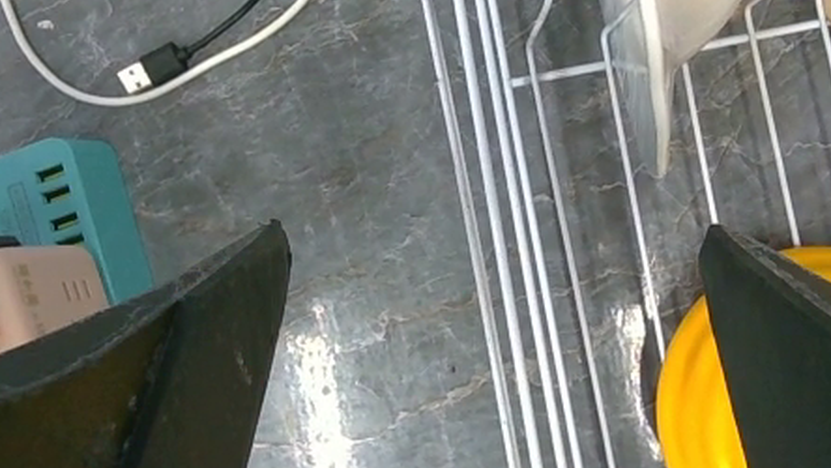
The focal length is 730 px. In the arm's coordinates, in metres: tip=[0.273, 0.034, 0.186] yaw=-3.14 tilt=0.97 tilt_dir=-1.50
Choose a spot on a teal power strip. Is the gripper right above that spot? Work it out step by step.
Teal power strip: at (55, 191)
Going straight down, the gripper lands at: (535, 230)
Gap right in the picture: about -0.202 m
Gap up in the picture: about 0.017 m
Picture right, in the arm's axes = (cos(yaw), sin(yaw)) = (cos(-3.14), sin(-3.14)) = (-1.000, -0.002)
Picture up, in the arm's axes = (-sin(yaw), cos(yaw)) = (0.002, -1.000)
Move = gap right * picture right + gap up * picture up = -0.202 * (-1.000, -0.002) + 0.017 * (0.002, -1.000) = (0.202, -0.017) m
Goal = tip + move = (0.273, 0.034) + (0.202, -0.017) = (0.475, 0.017) m
Distance to move = sqrt(0.202^2 + (-0.017)^2) = 0.203 m
Lined up (within 0.02 m)? 0.203 >= 0.02, so no
